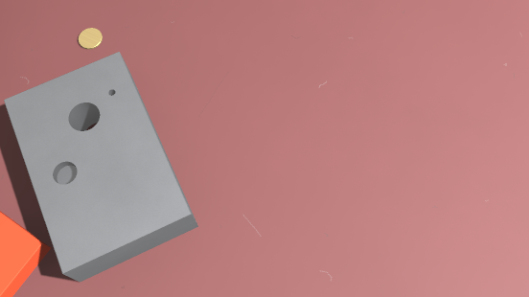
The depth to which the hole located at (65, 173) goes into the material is 0.007 m.
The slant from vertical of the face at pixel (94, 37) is 89 degrees.
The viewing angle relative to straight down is 22 degrees.
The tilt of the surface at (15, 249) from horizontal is 0 degrees.
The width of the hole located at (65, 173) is 0.016 m.
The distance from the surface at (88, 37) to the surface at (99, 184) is 0.139 m.
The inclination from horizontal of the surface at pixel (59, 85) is 0 degrees.
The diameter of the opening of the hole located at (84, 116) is 0.022 m.
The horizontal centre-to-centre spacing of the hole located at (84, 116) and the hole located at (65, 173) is 0.041 m.
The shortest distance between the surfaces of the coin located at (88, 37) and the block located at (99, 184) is 0.034 m.
